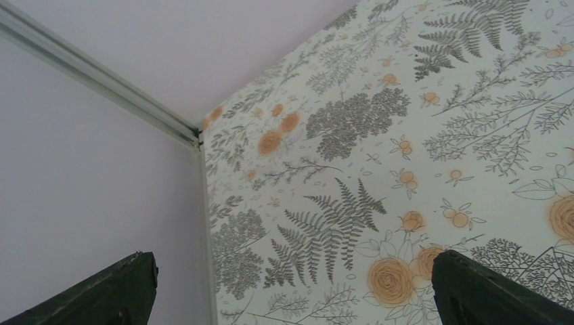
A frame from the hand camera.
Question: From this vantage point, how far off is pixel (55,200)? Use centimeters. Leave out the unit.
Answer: 30.5

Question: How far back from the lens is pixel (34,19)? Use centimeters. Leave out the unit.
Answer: 36.9

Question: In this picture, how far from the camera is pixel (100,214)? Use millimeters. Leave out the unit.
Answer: 338

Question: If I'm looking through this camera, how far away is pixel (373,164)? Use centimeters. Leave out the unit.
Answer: 31.4

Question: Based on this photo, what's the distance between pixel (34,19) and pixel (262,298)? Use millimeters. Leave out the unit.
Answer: 444

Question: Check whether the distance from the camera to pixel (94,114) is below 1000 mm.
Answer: Yes.

